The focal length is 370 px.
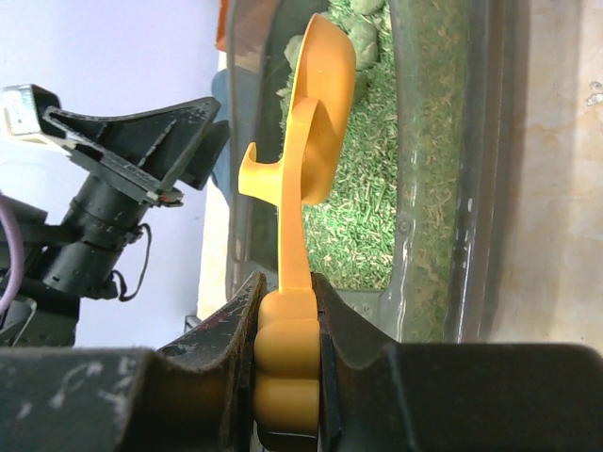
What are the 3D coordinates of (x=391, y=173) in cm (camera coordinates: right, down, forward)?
(6.2, -3.8, 25.3)

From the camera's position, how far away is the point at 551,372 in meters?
0.033

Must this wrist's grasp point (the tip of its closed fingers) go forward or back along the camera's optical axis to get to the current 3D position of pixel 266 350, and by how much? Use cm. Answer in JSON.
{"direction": "back", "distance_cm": 5.8}

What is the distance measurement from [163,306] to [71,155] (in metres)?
0.533

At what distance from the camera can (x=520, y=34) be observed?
0.217 metres

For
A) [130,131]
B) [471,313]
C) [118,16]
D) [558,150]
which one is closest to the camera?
[471,313]

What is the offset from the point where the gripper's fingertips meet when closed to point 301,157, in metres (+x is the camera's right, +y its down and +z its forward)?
(0.004, -0.050, 0.004)

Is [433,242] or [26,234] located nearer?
[433,242]

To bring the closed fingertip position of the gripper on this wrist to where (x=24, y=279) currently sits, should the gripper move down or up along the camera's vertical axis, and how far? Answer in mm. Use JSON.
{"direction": "down", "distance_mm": 22}

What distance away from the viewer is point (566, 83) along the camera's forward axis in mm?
197

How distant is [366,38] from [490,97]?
166 millimetres

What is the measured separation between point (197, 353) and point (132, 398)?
0.040 meters

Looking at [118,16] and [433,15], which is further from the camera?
[118,16]

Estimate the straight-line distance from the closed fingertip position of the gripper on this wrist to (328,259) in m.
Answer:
0.180

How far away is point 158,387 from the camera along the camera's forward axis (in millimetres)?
39

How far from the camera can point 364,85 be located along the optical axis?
31.1 cm

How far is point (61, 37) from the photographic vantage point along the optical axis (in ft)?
2.160

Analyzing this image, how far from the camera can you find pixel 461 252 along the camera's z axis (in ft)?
0.564

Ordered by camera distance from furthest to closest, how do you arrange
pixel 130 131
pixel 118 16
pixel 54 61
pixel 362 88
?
pixel 118 16, pixel 54 61, pixel 362 88, pixel 130 131

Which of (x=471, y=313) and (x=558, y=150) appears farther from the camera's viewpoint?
(x=558, y=150)

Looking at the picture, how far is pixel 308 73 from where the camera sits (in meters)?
0.175

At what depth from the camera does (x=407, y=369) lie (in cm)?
3.7

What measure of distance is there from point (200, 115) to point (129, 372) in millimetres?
278

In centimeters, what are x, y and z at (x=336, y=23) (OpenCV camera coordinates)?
(3.3, -19.0, 33.7)

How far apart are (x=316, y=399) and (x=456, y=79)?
6.23 inches

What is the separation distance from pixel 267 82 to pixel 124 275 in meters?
0.522

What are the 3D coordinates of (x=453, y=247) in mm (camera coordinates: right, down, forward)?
(72, 8, 173)
